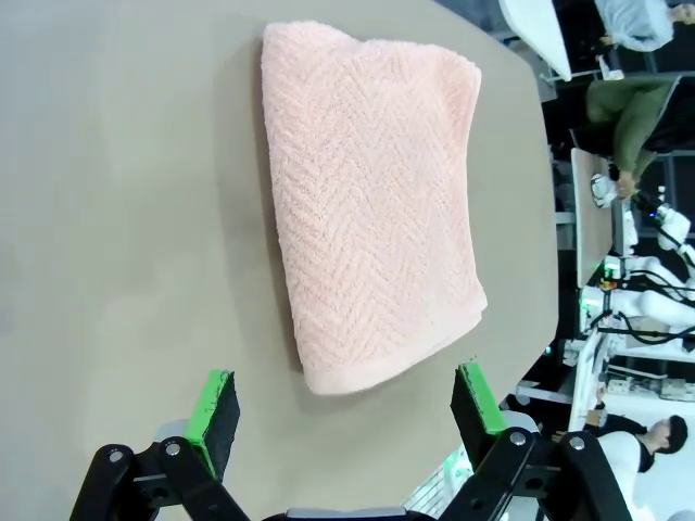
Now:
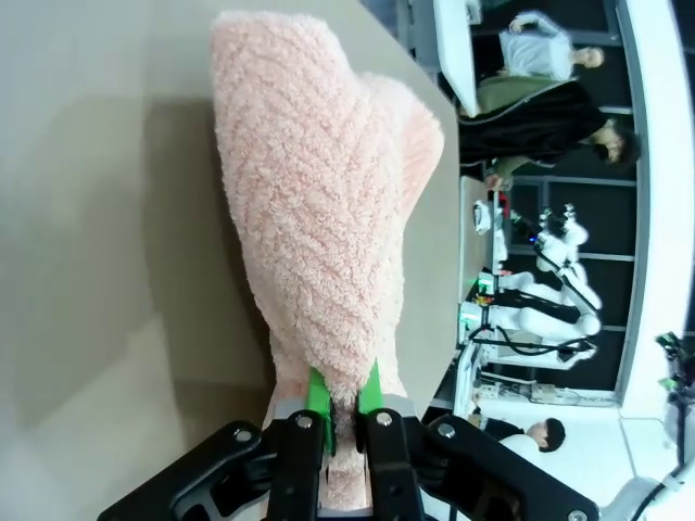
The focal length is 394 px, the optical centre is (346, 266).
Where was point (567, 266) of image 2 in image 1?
[687, 242]
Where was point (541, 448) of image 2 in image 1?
[661, 449]
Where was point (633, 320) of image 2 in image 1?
out of view
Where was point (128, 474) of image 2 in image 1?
[29, 376]
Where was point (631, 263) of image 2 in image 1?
out of view
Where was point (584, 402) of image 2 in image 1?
out of view
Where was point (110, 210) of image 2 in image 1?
[19, 153]
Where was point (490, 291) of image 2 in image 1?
[616, 275]
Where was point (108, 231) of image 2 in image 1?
[17, 169]
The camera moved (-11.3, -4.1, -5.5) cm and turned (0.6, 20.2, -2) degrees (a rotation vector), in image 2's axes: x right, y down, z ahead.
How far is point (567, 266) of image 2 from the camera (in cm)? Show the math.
Same point in image 1: (687, 242)
Lens distortion: too large to triangulate
Estimated depth ≈ 176.3 cm
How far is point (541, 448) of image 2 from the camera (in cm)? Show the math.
Same point in image 1: (661, 449)
Lens distortion: too large to triangulate
Estimated depth ≈ 220.9 cm
